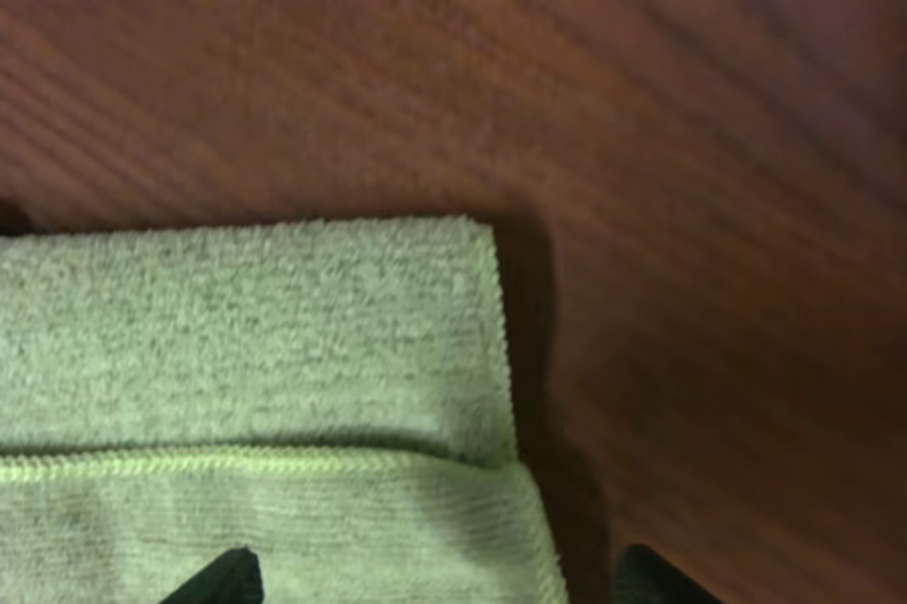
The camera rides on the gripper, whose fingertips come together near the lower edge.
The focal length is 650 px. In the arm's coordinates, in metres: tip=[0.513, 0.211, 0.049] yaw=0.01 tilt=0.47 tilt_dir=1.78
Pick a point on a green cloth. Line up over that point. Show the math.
Green cloth: pixel (107, 404)
Going straight down, the gripper lands at: (452, 522)
Offset right in the picture ≈ -0.080 m
Offset up in the picture ≈ 0.026 m
Picture right, in the arm's axes = (cos(yaw), sin(yaw)) = (cos(0.01), sin(0.01)) = (1.000, 0.010)
Picture up, in the arm's axes = (-sin(yaw), cos(yaw)) = (-0.010, 1.000)
Move = offset right · picture right + offset up · picture up = -0.080 · (1.000, 0.010) + 0.026 · (-0.010, 1.000) = (-0.080, 0.025) m
New position = tip + move = (0.513, 0.211) + (-0.080, 0.025) = (0.433, 0.236) m
Length of the move = √((-0.080)² + 0.025²) = 0.084 m
Lined up before the move (within 0.02 m)? 0.084 ≥ 0.02, so no
